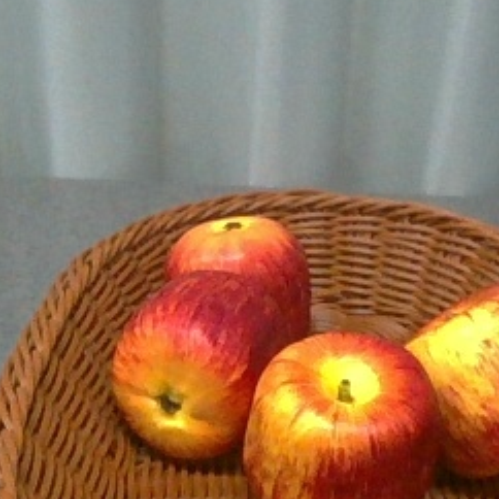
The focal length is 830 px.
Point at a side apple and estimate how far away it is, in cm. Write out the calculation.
Location: (194, 349)
Edges: (152, 445), (234, 274)
Apparent size = √((234 - 152)² + (445 - 274)²) = 190 px
Physical size ≈ 7.4 cm
Depth = focal length × physical size / apparent size = 830 × 7.4 / 190 = 32.3 cm
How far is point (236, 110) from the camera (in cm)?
65.2
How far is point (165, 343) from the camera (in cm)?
30.2
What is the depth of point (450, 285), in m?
0.422
